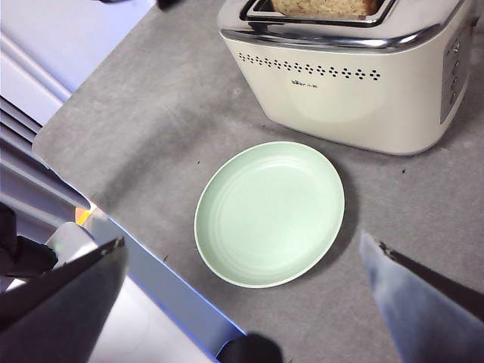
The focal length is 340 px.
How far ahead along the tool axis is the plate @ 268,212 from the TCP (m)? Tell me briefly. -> The plate @ 268,212 is 0.283 m ahead.
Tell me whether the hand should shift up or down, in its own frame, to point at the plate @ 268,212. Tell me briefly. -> Shift down.
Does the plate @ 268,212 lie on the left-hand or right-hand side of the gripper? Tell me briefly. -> Right, as far as I can tell.
